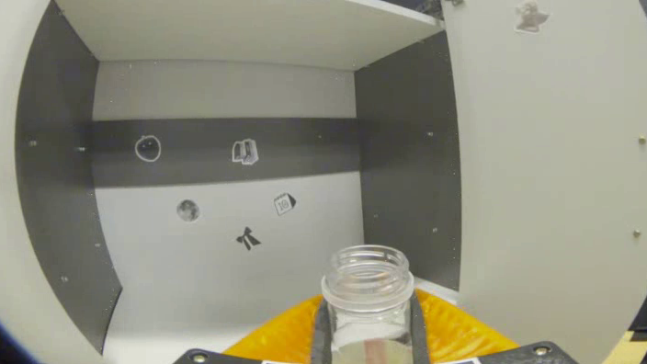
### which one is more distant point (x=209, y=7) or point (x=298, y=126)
point (x=298, y=126)

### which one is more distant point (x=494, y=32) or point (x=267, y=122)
point (x=267, y=122)

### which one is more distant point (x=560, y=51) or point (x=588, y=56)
point (x=560, y=51)

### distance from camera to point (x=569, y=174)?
approx. 0.226m

